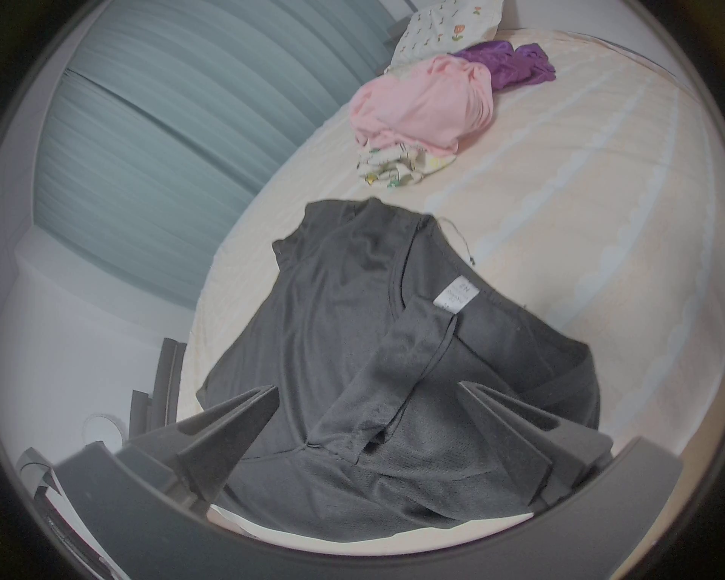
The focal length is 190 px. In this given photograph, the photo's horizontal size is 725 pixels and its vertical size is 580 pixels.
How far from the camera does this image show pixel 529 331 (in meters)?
0.097

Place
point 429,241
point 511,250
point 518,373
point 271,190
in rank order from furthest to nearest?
point 271,190 → point 429,241 → point 511,250 → point 518,373

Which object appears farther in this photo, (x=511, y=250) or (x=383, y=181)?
(x=383, y=181)

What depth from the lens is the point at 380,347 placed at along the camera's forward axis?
158 mm

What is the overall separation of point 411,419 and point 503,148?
0.277 metres

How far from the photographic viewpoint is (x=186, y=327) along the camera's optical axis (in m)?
1.773

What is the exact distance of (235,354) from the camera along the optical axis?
32.5 centimetres

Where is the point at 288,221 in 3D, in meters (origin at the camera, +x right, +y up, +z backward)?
(-0.174, 0.165, -0.432)

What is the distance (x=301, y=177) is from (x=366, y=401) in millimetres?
627

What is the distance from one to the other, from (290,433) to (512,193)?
322 mm

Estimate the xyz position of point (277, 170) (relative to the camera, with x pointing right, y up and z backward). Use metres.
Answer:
(-0.617, 0.882, -1.229)

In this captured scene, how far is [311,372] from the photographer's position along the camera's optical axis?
19.7 cm

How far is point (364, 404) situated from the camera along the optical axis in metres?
0.141

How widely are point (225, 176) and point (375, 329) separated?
164.8cm

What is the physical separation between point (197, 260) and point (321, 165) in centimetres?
186.0

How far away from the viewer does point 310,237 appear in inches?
11.87

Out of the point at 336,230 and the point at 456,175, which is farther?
the point at 336,230

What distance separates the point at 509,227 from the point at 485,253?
32 mm

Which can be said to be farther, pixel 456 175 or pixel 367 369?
pixel 456 175

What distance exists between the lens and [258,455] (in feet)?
0.616

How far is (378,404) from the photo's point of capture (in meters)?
0.133

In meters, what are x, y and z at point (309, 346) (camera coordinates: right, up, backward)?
(-0.059, -0.063, -0.214)

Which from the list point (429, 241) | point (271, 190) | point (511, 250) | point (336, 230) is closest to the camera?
point (511, 250)
